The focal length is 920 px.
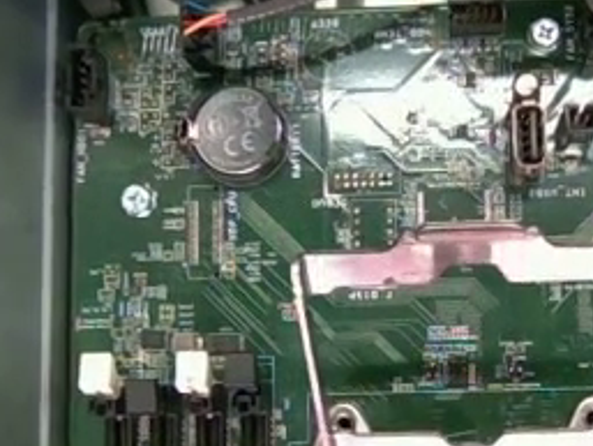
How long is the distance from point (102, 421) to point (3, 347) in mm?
30

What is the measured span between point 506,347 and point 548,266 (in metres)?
0.05

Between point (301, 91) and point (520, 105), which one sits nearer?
point (520, 105)

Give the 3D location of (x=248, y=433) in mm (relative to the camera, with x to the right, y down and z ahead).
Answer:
(-10, 46, 200)

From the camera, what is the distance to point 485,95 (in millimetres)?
210

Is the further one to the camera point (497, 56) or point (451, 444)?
point (497, 56)

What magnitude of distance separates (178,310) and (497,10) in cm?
10.0

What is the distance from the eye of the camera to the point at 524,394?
0.645 ft

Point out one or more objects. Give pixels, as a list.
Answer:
- cpu cover (474,273)

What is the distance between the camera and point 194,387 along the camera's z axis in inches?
7.51

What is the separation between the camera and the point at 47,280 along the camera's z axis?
212 millimetres

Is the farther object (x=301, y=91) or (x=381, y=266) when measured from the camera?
(x=301, y=91)

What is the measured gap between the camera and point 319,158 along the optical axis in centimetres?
21.4

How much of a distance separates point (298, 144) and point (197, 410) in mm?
65

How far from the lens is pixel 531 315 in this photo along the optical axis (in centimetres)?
19.9

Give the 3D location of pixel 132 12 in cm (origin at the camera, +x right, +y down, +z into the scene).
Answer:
(-4.0, -5.2, 23.8)

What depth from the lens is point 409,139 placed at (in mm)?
211

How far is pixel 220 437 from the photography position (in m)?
0.20
